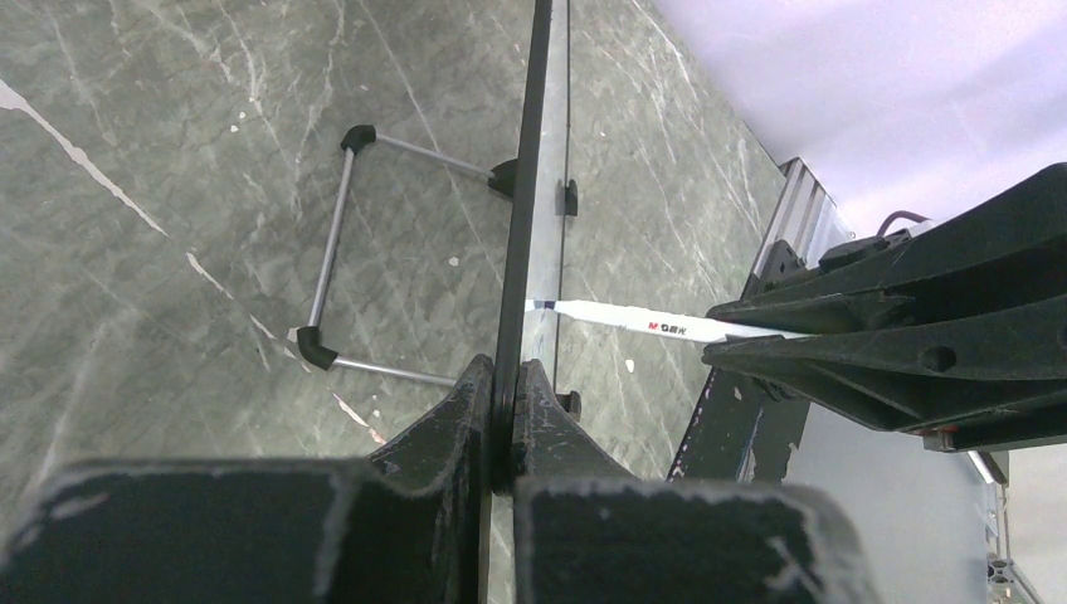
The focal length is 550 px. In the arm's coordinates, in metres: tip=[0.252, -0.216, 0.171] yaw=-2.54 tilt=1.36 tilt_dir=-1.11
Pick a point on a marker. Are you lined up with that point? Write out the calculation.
Marker: pixel (701, 330)
Where the gripper would land if it went straight down: (337, 452)
Error right in the image: about 0.092 m
Error up in the image: about 0.036 m
Image right, in the arm's axes = (cos(yaw), sin(yaw)) = (cos(-2.54), sin(-2.54)) = (-0.824, -0.566)
Image up, in the arm's axes = (-sin(yaw), cos(yaw)) = (0.566, -0.824)
Move = error right * image right + error up * image up = 0.092 * (-0.824, -0.566) + 0.036 * (0.566, -0.824) = (-0.055, -0.082) m
Target = tip + move = (0.252, -0.216) + (-0.055, -0.082) = (0.197, -0.298) m
Length of the move = sqrt((-0.055)^2 + (-0.082)^2) = 0.099 m
Lined up (within 0.02 m)? 0.099 >= 0.02, so no
